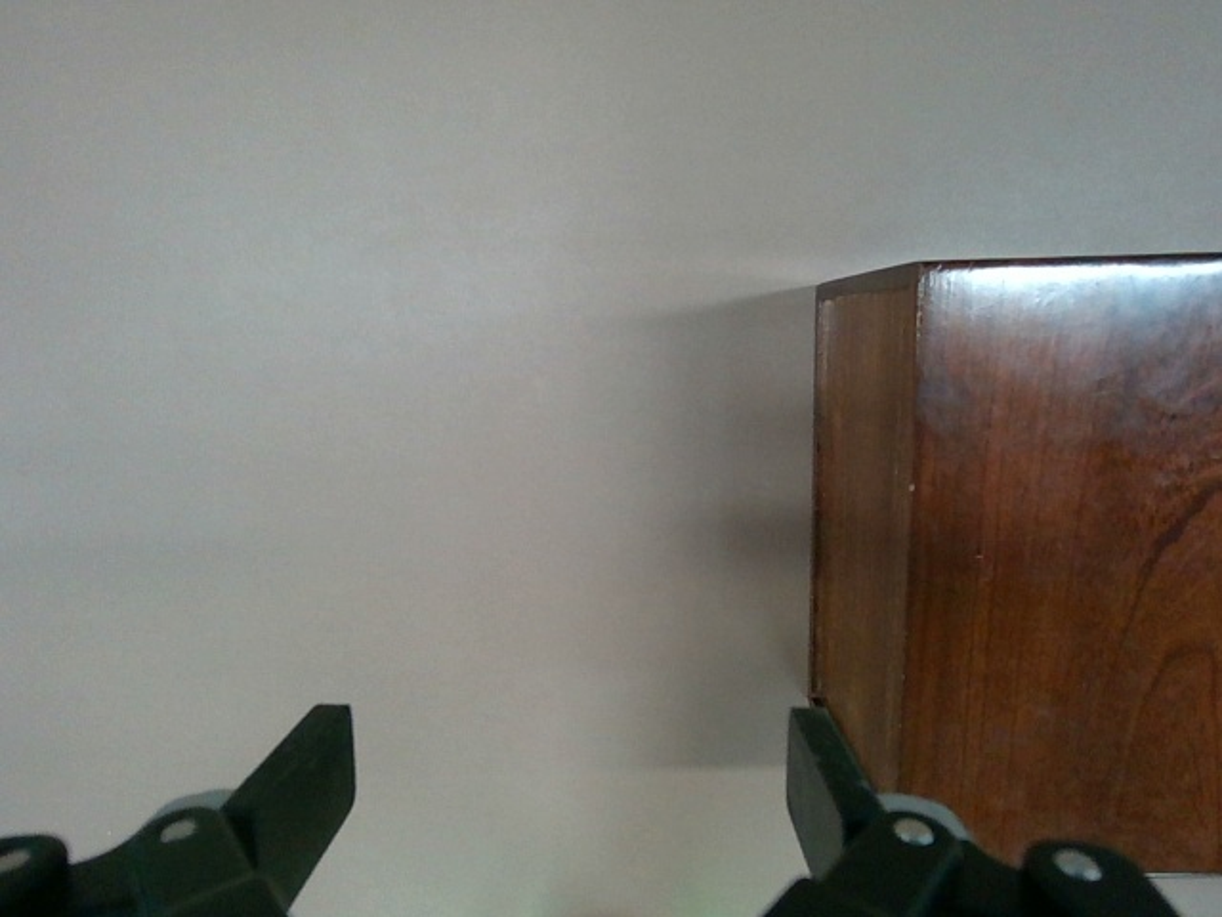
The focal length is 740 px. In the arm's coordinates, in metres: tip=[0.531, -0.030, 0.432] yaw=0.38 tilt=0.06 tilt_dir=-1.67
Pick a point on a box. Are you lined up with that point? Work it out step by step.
Box: at (1032, 554)
Spot straight below the gripper: (620, 466)
Offset right in the image ≈ 0.220 m
Offset up in the image ≈ -0.021 m
Image right, in the arm's axes = (cos(yaw), sin(yaw)) = (cos(0.38), sin(0.38)) = (0.929, 0.371)
Image up, in the arm's axes = (-sin(yaw), cos(yaw)) = (-0.371, 0.929)
Move = offset right × image right + offset up × image up = 0.220 × (0.929, 0.371) + (-0.021) × (-0.371, 0.929) = (0.212, 0.062) m
New position = tip + move = (0.531, -0.030) + (0.212, 0.062) = (0.743, 0.032) m
Length of the move = √(0.212² + 0.062²) = 0.221 m
Lined up (within 0.02 m)? 0.221 ≥ 0.02, so no
